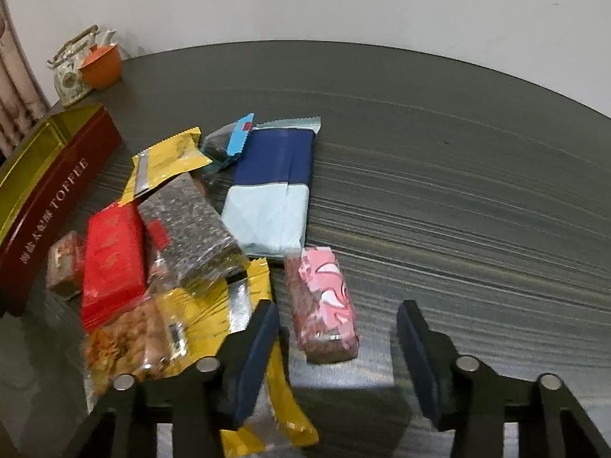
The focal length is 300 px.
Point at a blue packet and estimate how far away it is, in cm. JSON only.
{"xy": [275, 174], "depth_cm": 18.7}
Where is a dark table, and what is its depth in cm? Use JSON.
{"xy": [506, 202], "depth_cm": 19.0}
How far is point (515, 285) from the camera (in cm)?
15.4
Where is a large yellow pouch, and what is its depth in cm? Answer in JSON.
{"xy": [284, 405], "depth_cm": 11.4}
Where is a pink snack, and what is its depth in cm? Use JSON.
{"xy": [325, 304], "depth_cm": 12.3}
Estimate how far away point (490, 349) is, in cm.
13.5
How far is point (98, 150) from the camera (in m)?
0.23
